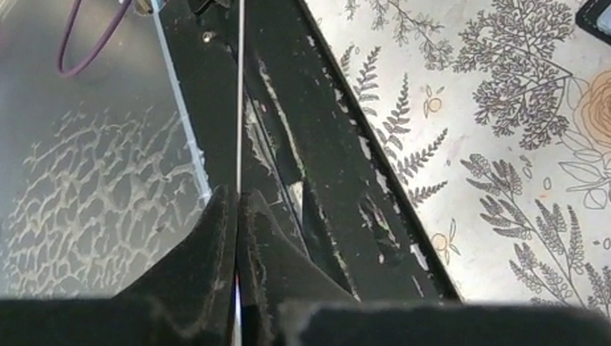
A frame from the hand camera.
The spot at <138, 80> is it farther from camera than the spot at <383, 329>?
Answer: yes
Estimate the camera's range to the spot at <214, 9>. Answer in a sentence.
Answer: The picture puts the spot at <214, 9> at a depth of 45.5cm.
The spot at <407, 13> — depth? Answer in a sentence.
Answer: The range from the camera to the spot at <407, 13> is 34.1cm.
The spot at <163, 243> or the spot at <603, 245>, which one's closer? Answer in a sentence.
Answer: Looking at the spot at <603, 245> and the spot at <163, 243>, the camera sits closer to the spot at <603, 245>.
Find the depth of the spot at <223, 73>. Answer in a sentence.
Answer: Seen from the camera, the spot at <223, 73> lies at a depth of 43.0cm.
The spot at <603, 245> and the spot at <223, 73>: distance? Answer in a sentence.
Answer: Going straight from the spot at <603, 245> to the spot at <223, 73> covers 27.7cm.
